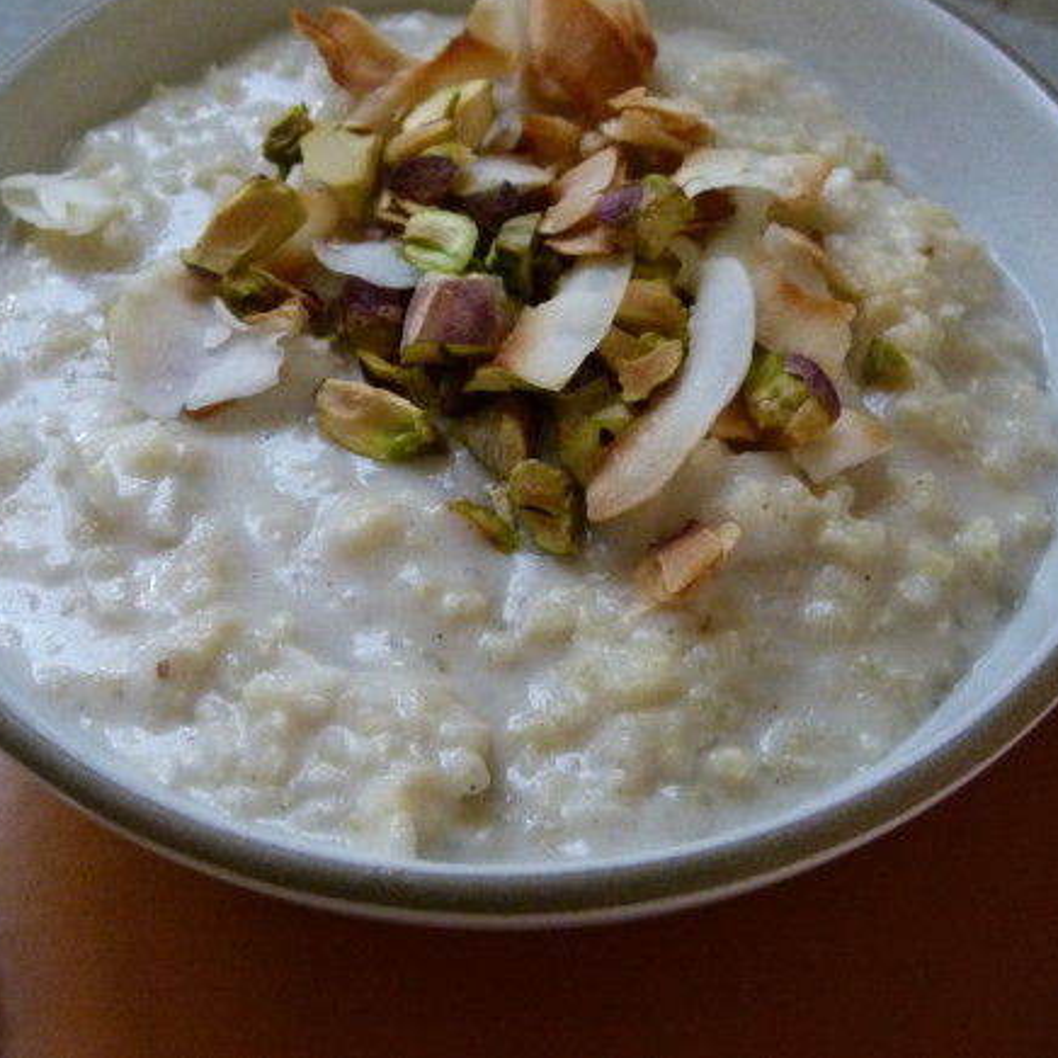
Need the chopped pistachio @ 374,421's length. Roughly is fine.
14 mm

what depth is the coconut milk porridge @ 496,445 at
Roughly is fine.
284 mm

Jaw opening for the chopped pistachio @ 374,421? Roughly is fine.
7 mm

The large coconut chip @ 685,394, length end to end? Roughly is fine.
31 mm

